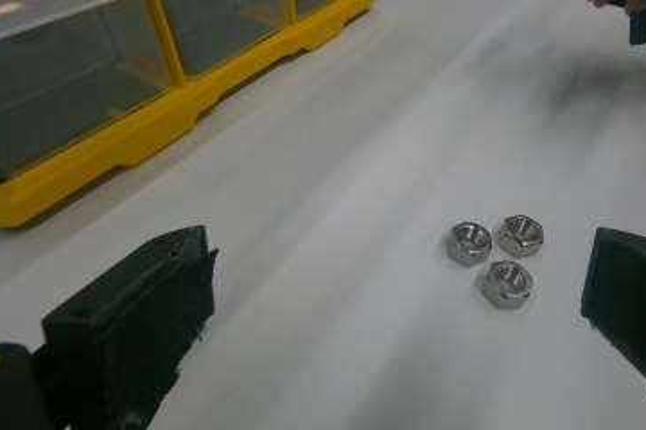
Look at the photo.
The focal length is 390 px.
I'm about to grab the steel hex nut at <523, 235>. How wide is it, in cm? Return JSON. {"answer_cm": 2.3}
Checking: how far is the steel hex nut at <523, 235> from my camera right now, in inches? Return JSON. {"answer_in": 8.7}
